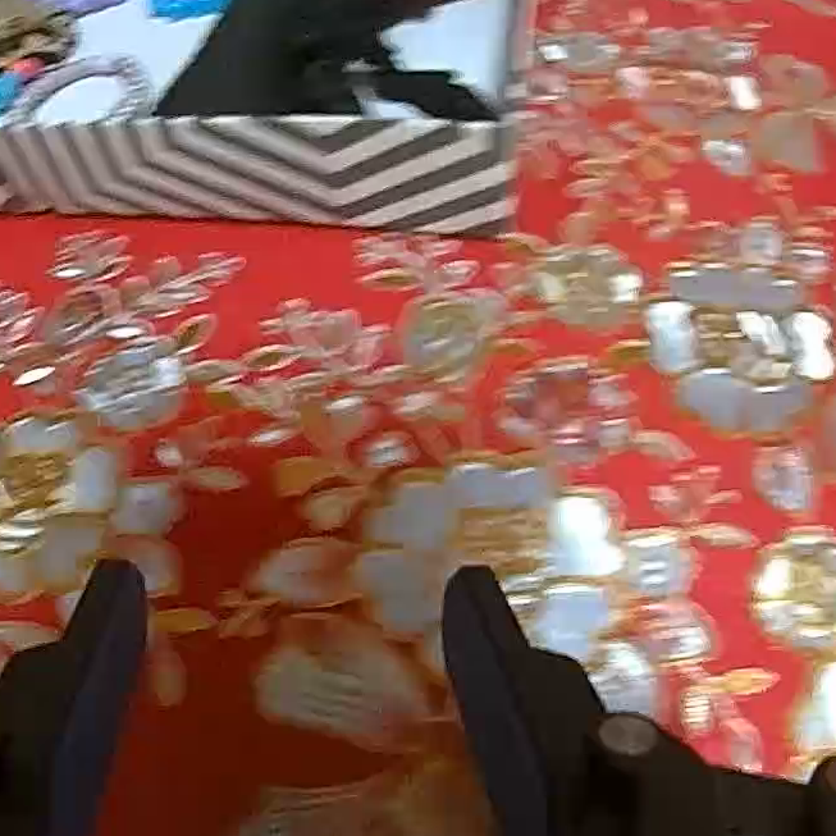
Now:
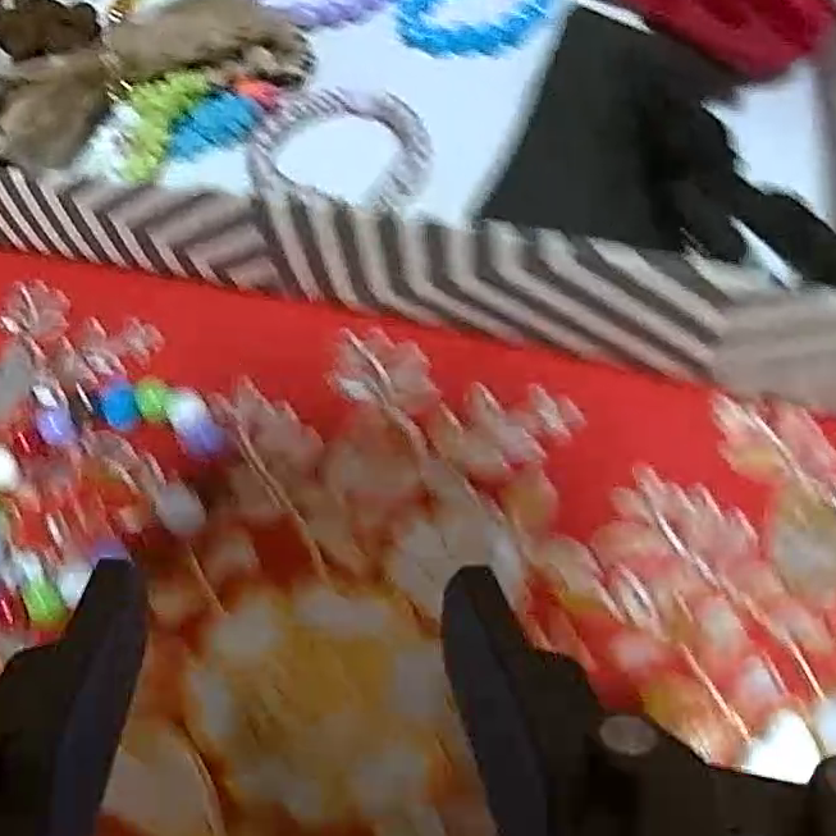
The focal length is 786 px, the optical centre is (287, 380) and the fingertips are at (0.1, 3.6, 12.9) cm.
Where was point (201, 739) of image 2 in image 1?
out of view
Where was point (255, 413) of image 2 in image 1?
out of view
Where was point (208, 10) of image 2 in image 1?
out of view
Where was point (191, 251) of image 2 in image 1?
out of view
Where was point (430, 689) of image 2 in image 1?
[103, 481]
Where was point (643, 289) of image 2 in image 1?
[257, 147]
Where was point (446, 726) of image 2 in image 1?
[112, 506]
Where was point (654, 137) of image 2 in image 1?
[288, 38]
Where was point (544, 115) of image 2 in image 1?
[214, 40]
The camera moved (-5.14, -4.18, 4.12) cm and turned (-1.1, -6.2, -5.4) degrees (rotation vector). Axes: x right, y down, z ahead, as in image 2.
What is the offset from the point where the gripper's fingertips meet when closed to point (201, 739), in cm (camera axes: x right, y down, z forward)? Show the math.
Match in image 1: out of view, so can't triangulate
Depth ≈ 14.1 cm
Right of the camera ≈ -1.7 cm
Down from the camera ≈ 7.0 cm
Offset = (right, down, depth) − fingertips = (-1.7, 7.0, 14.1) − (0.1, 3.6, 12.9) = (-1.8, 3.4, 1.2) cm
If I closed now, would that point be between the fingertips? no
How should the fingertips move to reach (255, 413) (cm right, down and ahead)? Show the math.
Match in image 1: out of view, so can't triangulate
Depth ≈ 18.4 cm
Right of the camera = (x − centre x) × depth / focal length = (255 − 287) × 18.4 / 786 = -0.7 cm
Down from the camera = (y − centre y) × depth / focal length = (413 − 380) × 18.4 / 786 = 0.8 cm
Offset = (right, down, depth) − fingertips = (-0.7, 0.8, 18.4) − (0.1, 3.6, 12.9) = (-0.8, -2.8, 5.5) cm
If I closed now, would that point be between the fingertips? no
